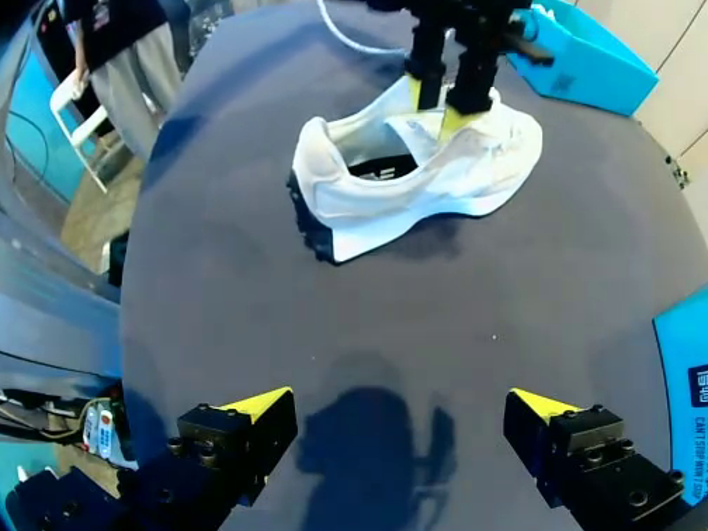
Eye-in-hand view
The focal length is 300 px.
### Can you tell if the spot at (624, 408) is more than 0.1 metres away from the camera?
Yes.

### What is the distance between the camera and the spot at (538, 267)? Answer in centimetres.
26.2 centimetres.

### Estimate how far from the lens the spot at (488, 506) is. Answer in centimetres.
18.0 centimetres.

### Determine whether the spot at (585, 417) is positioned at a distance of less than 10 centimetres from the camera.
Yes.

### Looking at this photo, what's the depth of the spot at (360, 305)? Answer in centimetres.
25.9 centimetres.

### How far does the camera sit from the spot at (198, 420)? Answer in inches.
2.7 inches.

